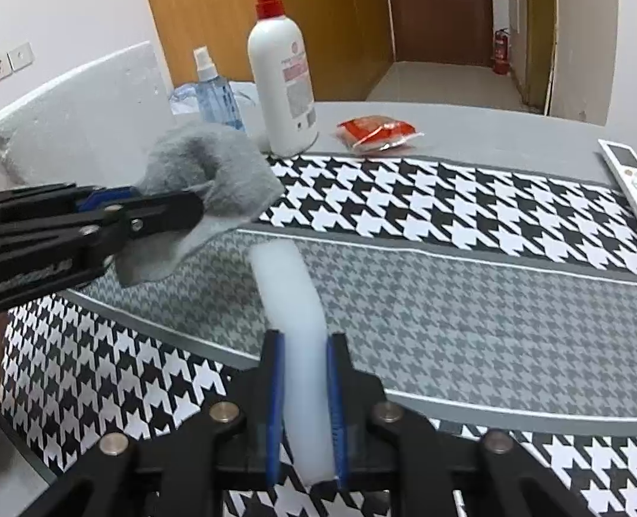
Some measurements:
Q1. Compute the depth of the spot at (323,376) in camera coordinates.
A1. The spot at (323,376) sits about 0.123 m away.

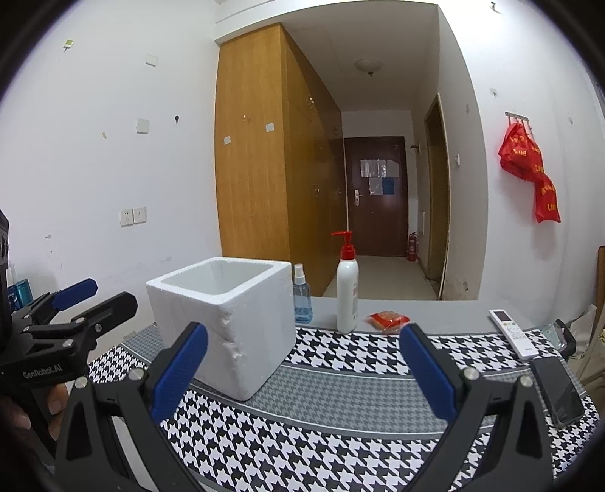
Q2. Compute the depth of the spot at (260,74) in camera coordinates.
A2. The spot at (260,74) sits about 1.297 m away.

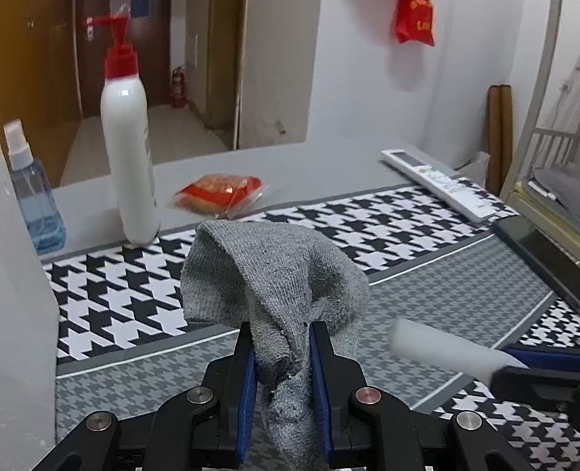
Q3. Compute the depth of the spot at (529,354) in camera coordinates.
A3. The spot at (529,354) sits about 0.125 m away.

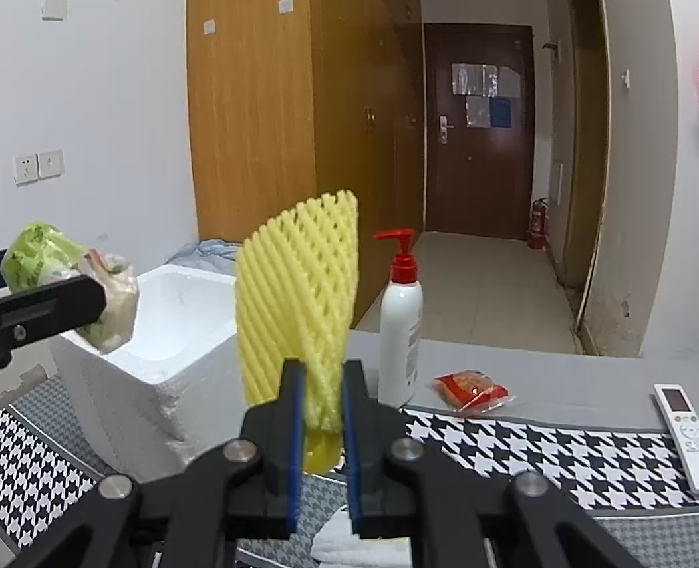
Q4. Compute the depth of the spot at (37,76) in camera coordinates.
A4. The spot at (37,76) sits about 0.837 m away.

